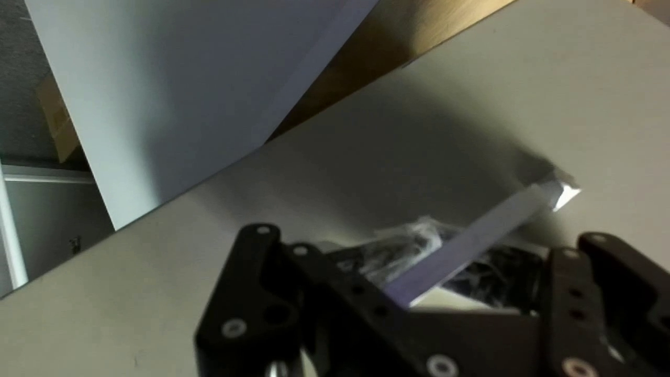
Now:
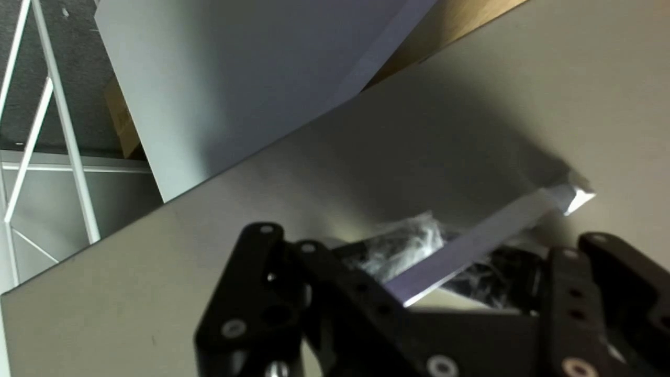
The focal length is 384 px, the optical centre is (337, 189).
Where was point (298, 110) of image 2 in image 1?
[271, 69]
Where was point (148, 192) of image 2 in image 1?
[89, 205]
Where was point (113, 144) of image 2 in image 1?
[48, 151]
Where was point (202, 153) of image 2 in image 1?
[152, 131]
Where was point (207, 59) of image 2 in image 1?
[157, 22]
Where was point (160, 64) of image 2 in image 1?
[100, 34]
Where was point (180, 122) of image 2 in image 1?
[125, 98]
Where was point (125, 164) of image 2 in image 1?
[62, 174]
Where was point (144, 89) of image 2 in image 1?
[80, 65]
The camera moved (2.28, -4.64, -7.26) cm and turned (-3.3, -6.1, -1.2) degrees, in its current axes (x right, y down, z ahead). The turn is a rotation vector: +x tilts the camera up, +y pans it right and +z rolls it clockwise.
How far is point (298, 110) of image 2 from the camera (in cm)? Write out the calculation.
In image 1: (271, 69)
Lens distortion: small
Without the rotation = (271, 69) rotated by (3.3, 6.1, 1.2) degrees = (314, 45)
Shift in y = 45 - 110 = -65 px
Pixels from centre = 45 - 189 = -144 px
Depth = (focal length * move down - pixels from centre * move ahead) / shift = (384 * (-4.64) - (-144) * (-7.26)) / (-65) = (-1781.76 - 1045.44) / (-65) = -2827.2 / (-65) = 43.5 cm
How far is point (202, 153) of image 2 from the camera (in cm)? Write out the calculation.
In image 1: (152, 131)
Lens distortion: small
Without the rotation = (152, 131) rotated by (3.3, 6.1, 1.2) degrees = (200, 108)
Shift in y = 108 - 153 = -45 px
Pixels from centre = 108 - 189 = -81 px
Depth = (focal length * move down - pixels from centre * move ahead) / shift = (384 * (-4.64) - (-81) * (-7.26)) / (-45) = (-1781.76 - 588.06) / (-45) = -2369.82 / (-45) = 52.7 cm
